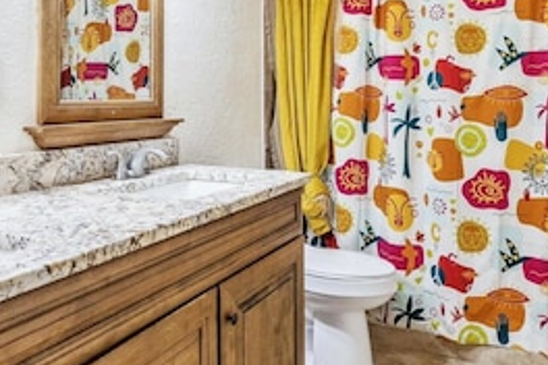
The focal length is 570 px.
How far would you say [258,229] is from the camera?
150cm

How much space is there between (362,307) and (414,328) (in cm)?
45

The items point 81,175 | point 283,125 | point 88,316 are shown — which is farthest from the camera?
point 283,125

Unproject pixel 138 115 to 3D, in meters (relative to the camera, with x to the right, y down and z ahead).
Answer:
(-0.44, -0.22, 1.82)

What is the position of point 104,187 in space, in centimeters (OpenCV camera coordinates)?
(-46, 1, 156)

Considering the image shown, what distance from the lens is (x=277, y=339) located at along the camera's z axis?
1.62m

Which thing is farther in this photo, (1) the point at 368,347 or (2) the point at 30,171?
(1) the point at 368,347

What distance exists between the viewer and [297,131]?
8.49 feet

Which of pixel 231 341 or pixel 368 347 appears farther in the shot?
pixel 368 347

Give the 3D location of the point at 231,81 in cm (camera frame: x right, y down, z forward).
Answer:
(-18, -42, 234)

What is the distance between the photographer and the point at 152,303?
3.65 ft

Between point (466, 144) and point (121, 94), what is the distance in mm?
1387

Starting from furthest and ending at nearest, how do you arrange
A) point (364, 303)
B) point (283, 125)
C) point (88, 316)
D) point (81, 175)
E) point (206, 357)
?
point (283, 125) > point (364, 303) > point (81, 175) > point (206, 357) > point (88, 316)

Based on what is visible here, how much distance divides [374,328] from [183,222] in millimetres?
1696

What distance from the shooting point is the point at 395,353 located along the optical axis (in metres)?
2.51

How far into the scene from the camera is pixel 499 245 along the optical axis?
2345mm

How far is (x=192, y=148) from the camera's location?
2.12m

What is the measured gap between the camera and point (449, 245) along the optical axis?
95.4 inches

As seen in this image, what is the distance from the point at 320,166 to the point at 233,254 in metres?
1.26

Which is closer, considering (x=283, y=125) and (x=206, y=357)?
(x=206, y=357)

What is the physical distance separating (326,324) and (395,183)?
646 millimetres

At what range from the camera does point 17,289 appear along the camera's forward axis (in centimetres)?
80

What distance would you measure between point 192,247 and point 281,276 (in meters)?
0.47
